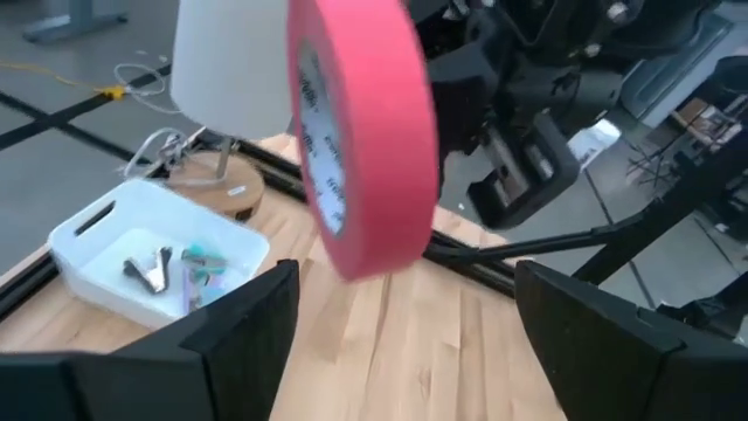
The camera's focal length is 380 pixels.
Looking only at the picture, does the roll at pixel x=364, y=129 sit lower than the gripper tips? no
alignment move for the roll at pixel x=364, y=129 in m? left by 0.014, up by 0.041
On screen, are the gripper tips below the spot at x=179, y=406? no
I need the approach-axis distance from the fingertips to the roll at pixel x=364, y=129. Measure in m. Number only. 0.011
